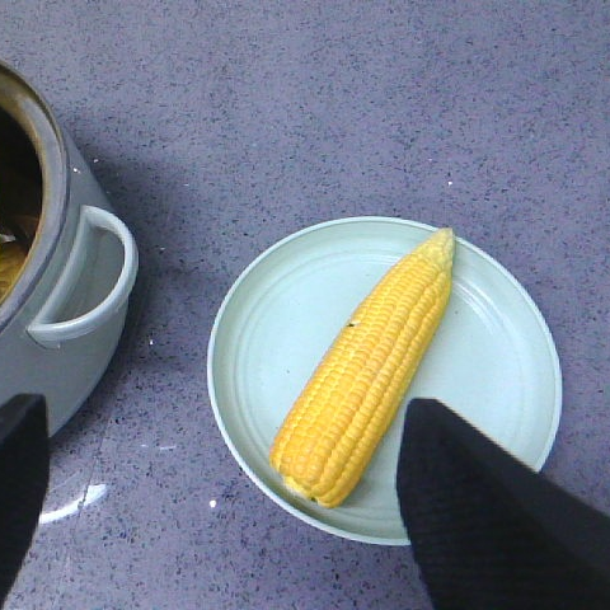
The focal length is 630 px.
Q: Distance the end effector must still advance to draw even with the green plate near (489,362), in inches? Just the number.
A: 8.9
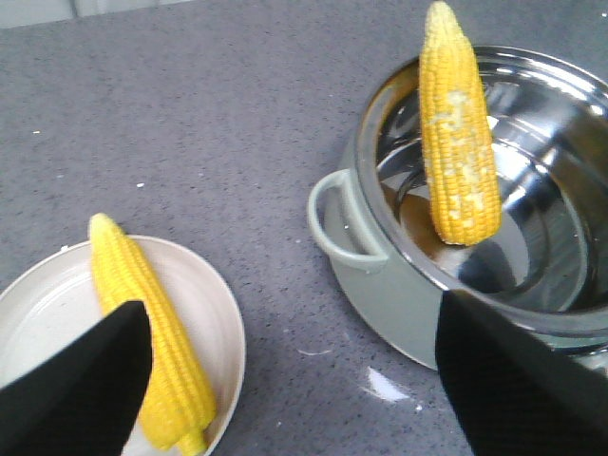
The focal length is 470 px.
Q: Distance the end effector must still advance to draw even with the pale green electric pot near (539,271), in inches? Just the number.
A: 9.2
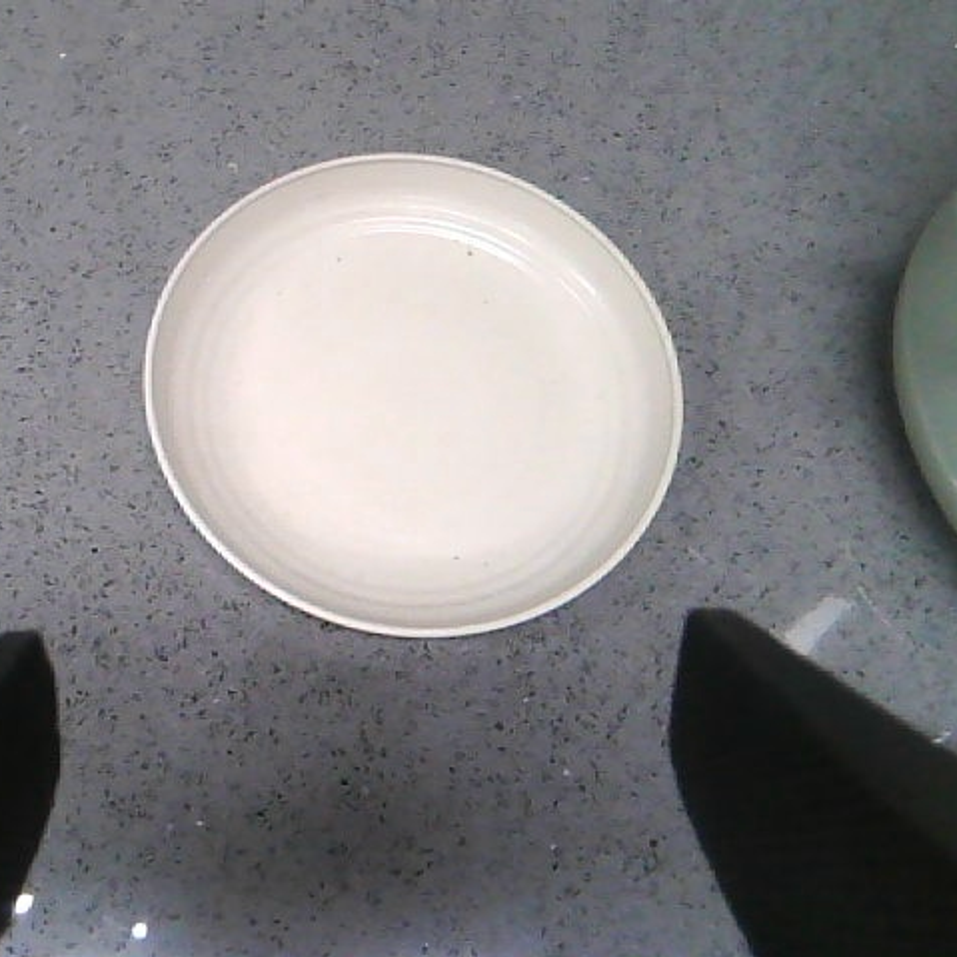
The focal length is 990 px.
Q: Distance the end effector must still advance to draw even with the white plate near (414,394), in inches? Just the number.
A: 10.1
